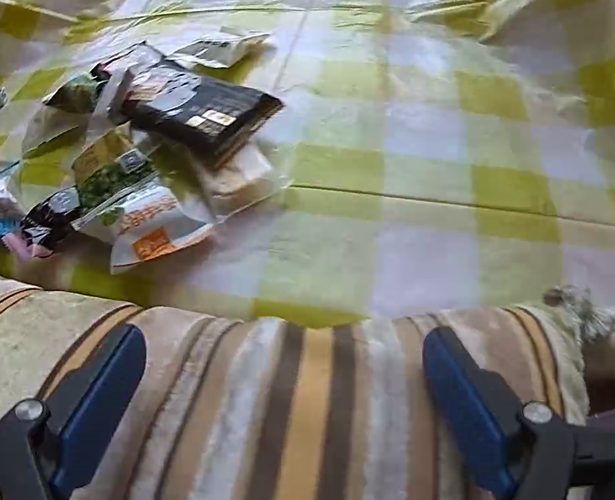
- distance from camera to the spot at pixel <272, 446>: 10.8 cm
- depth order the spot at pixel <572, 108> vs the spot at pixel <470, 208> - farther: the spot at pixel <572, 108>
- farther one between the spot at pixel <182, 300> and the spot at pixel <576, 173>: the spot at pixel <576, 173>
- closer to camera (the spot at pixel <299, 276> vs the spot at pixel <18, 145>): the spot at pixel <299, 276>
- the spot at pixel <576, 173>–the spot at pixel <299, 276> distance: 20.5 cm
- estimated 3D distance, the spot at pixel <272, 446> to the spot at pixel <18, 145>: 33.9 cm
